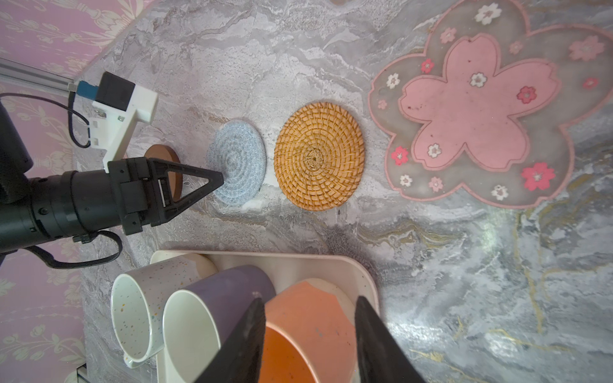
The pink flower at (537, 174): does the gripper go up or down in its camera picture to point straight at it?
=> up
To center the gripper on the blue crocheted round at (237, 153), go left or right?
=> left
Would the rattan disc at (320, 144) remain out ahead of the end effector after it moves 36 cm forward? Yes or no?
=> no
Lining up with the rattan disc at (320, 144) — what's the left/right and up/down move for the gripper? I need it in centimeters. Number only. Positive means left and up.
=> [-1.6, 2.3]
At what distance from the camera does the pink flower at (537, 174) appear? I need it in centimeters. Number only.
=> 15.0
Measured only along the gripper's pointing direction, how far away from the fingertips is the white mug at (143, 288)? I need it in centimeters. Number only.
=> 9.5
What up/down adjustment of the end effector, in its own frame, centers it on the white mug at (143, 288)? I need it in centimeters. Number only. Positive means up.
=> -10.1
